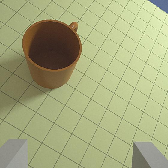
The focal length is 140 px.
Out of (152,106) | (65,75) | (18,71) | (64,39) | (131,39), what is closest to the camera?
(65,75)

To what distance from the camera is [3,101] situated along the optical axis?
0.26 m

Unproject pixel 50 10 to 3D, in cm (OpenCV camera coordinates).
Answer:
(-7.6, -17.0, 33.2)

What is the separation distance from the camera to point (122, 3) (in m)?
0.39

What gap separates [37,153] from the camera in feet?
0.81

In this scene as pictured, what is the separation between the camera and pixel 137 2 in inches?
16.09

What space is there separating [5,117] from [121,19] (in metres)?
0.35

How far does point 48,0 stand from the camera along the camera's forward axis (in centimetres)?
33.8

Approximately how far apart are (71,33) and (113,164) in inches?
9.66

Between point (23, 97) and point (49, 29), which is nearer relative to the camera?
point (49, 29)

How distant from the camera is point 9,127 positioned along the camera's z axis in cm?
24.7

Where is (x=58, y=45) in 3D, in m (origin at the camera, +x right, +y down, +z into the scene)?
(-0.049, -0.074, 0.277)

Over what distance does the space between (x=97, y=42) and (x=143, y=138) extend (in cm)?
23.3

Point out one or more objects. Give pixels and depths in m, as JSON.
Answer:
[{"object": "mug", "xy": [52, 52], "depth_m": 0.300}]

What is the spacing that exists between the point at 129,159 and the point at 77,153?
0.343ft

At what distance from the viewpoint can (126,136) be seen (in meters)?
0.29

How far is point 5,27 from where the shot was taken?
295 mm
